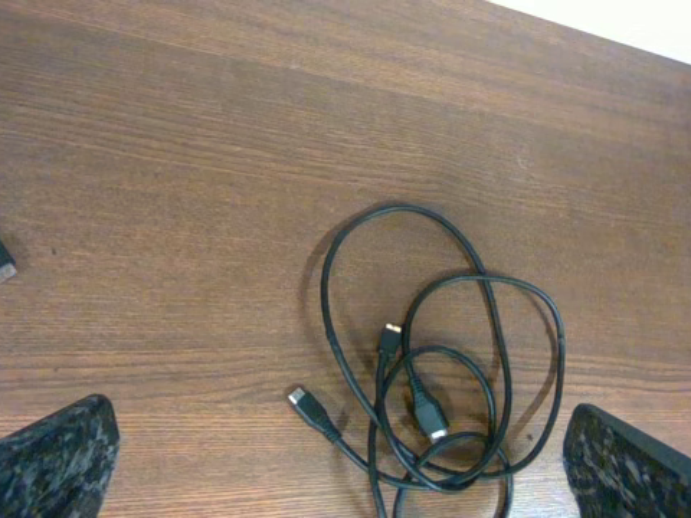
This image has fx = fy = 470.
How distant is the point at 601,376 from the point at 285,459? Measure in cm. Roughly is fine. Spell it out.
thirty centimetres
Is the point at 601,376 nearer to the point the photo was taken from than the point at 616,66?
yes
The point at 616,66 from the point at 210,111, distance? Measure in cm. Roughly is fine. Spell it out.
forty-nine centimetres
What's the z-distance of the point at 628,439 from the camera? Measure in cm. Roughly is fine. Spell it out.
eight centimetres
From the camera, how far is the point at 685,376? Measure in cm. Roughly is fine. Spell it out.
forty-six centimetres
Depth estimate for the point at 210,111, please. Measure in cm. Roughly is fine. Spell it out.
thirty-seven centimetres
Which is the far one, the point at 285,459 or the point at 300,194?
the point at 300,194
Compute the norm of the vector from the point at 628,439 to the point at 300,194. Measure in cm. Roughly is fine. Spell it out.
thirty-two centimetres
